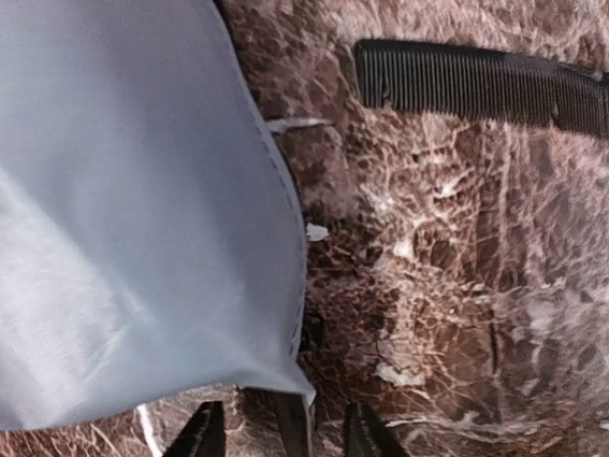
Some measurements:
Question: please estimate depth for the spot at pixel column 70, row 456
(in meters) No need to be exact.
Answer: 0.11

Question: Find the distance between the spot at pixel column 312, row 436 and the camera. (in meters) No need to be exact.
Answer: 0.10

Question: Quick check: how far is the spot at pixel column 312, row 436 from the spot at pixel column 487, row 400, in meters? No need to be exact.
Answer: 0.06

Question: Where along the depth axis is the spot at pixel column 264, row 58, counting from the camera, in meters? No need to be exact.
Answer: 0.10

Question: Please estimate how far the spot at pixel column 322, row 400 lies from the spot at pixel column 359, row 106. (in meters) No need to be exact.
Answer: 0.09

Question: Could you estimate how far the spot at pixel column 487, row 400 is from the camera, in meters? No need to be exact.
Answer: 0.10

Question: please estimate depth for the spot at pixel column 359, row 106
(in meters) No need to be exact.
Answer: 0.10

